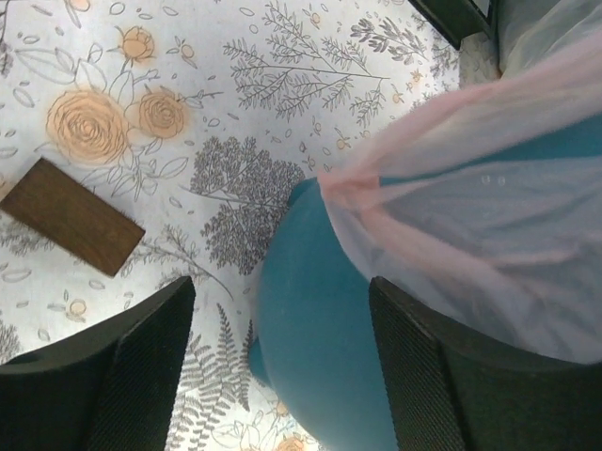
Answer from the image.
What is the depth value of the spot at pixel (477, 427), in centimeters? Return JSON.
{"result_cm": 6.8}
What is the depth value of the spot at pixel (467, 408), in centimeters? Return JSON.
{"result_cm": 7.2}
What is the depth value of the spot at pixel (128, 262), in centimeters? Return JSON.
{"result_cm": 21.8}
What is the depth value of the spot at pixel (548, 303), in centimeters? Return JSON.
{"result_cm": 10.9}
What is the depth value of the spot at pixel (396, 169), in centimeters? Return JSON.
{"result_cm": 15.5}
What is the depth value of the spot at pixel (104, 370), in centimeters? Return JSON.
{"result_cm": 7.6}
